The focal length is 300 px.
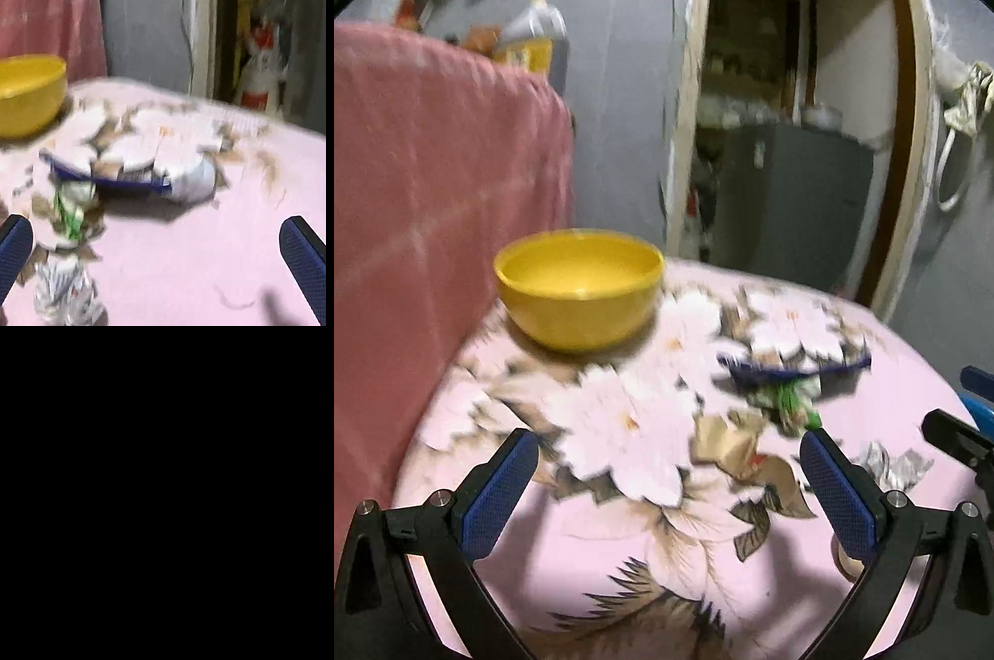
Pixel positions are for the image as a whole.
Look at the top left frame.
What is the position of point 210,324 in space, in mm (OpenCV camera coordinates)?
(25, 86, 138)

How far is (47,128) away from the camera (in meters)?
0.321

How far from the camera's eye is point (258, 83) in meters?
1.488

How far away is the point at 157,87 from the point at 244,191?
0.566 m

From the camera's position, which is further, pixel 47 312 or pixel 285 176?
pixel 285 176

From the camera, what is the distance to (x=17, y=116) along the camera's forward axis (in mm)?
276

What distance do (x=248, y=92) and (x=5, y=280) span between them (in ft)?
5.222

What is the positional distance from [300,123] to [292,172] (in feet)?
3.207

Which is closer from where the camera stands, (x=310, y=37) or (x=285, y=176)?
(x=285, y=176)

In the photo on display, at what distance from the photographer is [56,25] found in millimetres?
466

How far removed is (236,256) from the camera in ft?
0.568

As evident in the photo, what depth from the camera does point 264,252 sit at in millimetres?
172

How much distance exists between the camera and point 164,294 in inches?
6.17

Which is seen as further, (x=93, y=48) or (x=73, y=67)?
(x=93, y=48)

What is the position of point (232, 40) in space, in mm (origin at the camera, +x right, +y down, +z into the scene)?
(358, -615, 1384)

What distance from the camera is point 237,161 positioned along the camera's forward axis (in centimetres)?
23.7
